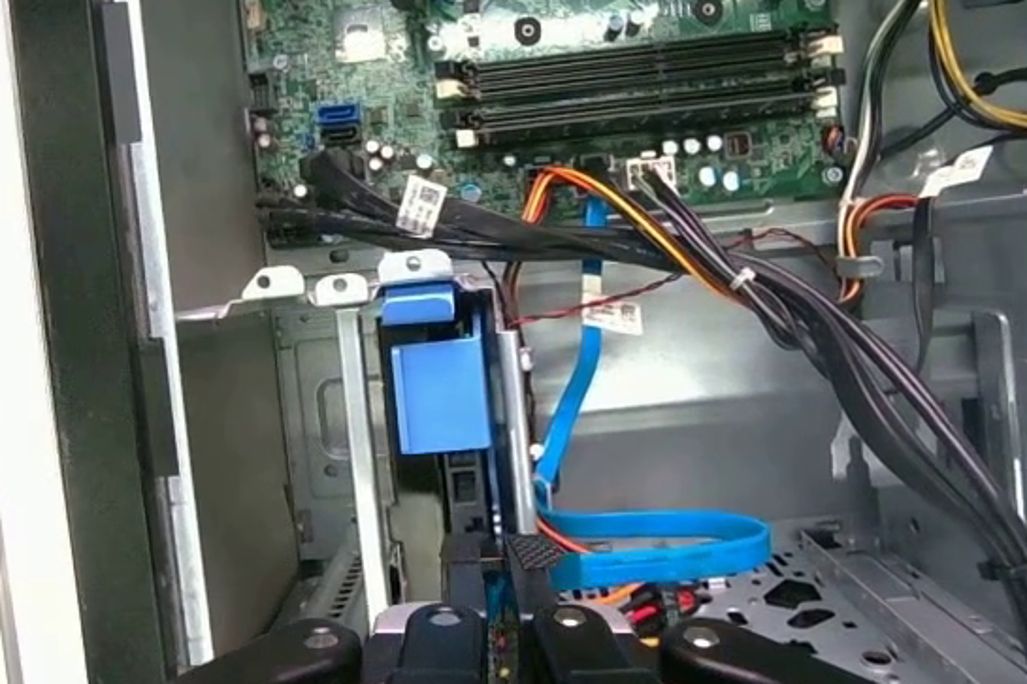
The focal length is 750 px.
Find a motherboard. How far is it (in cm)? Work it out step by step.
Location: (485, 0)
Edges: (244, 16), (831, 16)
Span in the image = 831 − 244 = 587 px
Real span ≈ 24.5 cm
Depth = focal length × real span ÷ span in the image = 750 × 24.5 ÷ 587 = 31.3 cm
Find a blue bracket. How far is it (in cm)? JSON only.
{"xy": [440, 375], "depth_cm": 17.7}
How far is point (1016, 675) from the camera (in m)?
0.210
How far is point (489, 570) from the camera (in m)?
0.151
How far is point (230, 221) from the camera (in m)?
0.256
